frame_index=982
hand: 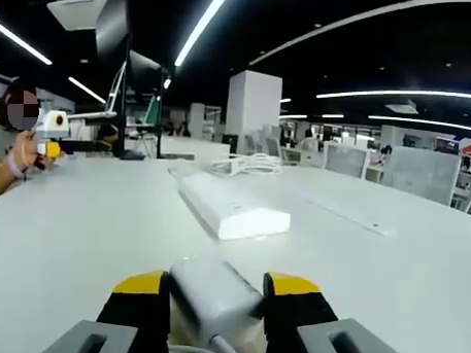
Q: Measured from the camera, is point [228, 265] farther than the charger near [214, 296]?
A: Yes
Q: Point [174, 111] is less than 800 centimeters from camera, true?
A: Yes
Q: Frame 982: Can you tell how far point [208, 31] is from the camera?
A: 327.9 centimeters
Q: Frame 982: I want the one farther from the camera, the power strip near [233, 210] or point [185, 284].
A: The power strip near [233, 210]
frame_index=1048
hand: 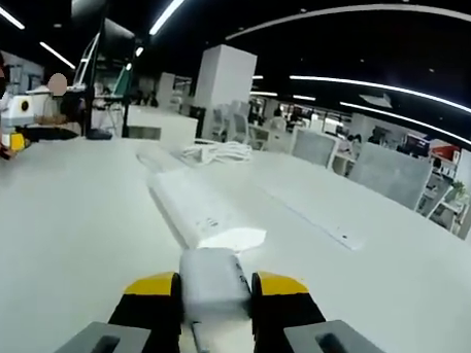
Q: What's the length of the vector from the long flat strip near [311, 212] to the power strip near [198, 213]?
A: 25.9 centimeters
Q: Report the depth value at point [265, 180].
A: 56.6 centimeters
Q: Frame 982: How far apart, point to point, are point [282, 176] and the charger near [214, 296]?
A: 62.5 centimeters
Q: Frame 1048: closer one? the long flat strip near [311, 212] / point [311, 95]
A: The long flat strip near [311, 212]
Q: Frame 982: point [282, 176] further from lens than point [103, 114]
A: No
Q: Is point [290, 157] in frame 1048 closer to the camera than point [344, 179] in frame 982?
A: No
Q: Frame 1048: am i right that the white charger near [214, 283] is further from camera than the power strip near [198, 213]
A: No
